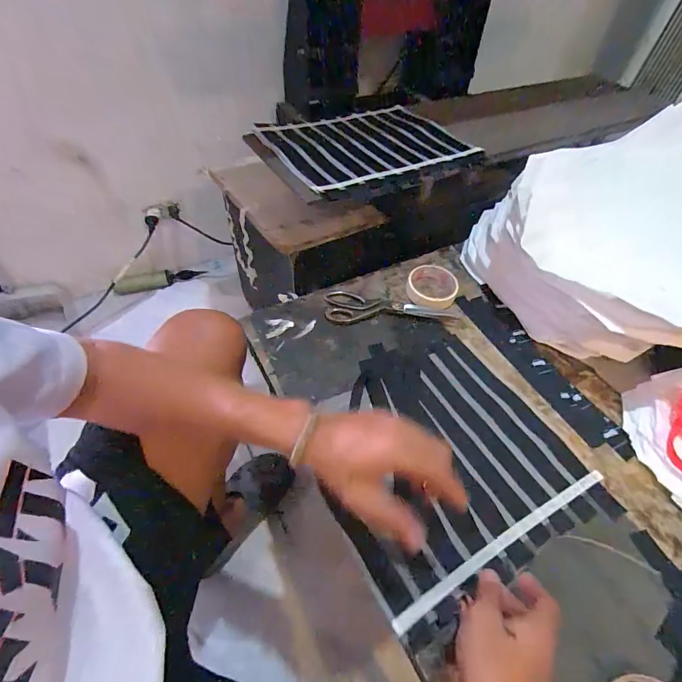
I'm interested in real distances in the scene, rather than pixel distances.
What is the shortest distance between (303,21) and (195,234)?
0.646 meters

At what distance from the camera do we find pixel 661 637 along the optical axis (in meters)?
0.385

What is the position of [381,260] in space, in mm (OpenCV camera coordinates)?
(83, -166, 784)

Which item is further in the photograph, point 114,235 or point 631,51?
point 631,51

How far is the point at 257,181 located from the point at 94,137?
47.8 cm

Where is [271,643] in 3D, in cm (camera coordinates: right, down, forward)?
(-11.8, 51.7, 65.1)

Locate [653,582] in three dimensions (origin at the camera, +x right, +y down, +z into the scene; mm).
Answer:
(339, 262, 413)

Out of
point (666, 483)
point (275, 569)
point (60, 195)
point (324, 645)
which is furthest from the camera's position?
point (60, 195)

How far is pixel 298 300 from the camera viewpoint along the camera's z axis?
0.651 m

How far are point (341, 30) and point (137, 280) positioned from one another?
0.888 meters

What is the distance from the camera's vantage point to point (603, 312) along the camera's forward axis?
506 millimetres

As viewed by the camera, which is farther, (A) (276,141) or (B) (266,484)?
(B) (266,484)

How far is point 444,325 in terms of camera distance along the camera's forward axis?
2.080 feet

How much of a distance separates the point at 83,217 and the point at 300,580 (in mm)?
1088

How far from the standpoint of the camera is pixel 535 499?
465 millimetres

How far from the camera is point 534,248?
21.85 inches

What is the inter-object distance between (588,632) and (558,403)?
278 millimetres

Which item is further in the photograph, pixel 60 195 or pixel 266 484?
pixel 60 195

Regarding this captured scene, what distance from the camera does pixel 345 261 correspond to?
78.4cm

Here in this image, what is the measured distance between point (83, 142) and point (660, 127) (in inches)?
47.91

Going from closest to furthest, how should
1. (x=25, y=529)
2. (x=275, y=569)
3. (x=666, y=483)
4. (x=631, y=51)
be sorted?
1. (x=25, y=529)
2. (x=666, y=483)
3. (x=275, y=569)
4. (x=631, y=51)

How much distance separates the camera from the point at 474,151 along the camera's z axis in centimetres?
66.7

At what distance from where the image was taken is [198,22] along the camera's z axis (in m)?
0.816
